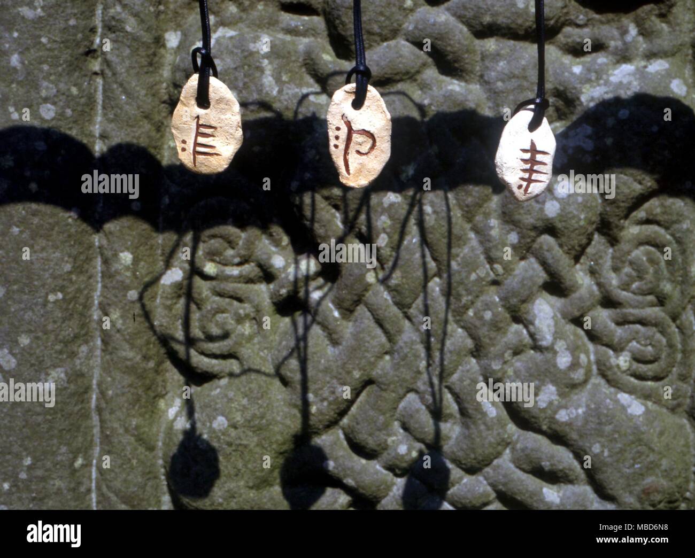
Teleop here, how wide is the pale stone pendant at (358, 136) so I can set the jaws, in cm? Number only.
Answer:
2.3
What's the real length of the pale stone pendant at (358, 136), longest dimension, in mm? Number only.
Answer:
38
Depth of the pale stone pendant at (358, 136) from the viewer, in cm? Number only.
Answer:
37.6
